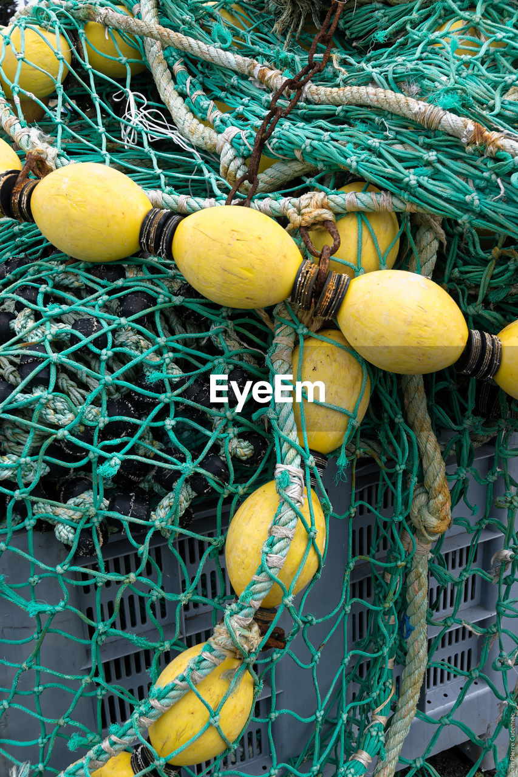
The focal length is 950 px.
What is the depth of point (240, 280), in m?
1.393
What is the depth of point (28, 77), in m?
1.829
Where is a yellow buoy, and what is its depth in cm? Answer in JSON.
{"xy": [402, 322], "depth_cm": 135.2}
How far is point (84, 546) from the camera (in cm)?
146.5
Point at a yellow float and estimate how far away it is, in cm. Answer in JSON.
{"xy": [257, 535], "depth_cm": 138.2}
